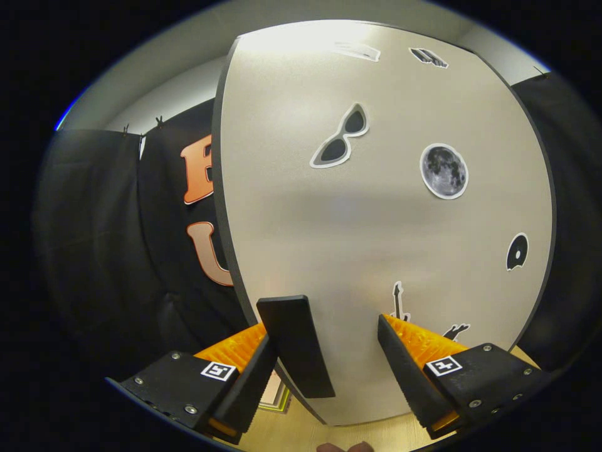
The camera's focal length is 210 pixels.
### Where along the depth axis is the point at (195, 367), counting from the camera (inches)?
2.4 in.

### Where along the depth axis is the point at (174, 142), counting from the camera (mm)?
683 mm.

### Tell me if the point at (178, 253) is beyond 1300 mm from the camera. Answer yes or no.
No.

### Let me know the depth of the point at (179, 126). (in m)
0.680 m.

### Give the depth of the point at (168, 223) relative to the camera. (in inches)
26.6 in.

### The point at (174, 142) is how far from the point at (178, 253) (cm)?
52.5 cm.

